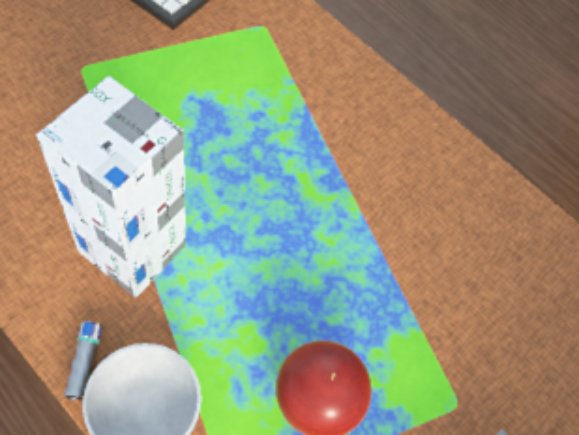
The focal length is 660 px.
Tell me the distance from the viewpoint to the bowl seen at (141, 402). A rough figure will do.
about 22 in
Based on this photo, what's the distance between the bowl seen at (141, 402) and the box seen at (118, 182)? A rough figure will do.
about 9 in
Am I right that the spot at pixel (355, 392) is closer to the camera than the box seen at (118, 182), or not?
no
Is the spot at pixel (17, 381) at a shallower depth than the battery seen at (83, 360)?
no
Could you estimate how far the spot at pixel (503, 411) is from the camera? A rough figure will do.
about 24 in
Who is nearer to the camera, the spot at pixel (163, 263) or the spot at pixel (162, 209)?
the spot at pixel (162, 209)
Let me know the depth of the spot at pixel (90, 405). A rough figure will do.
about 21 in
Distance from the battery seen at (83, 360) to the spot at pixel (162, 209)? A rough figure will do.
about 6 in
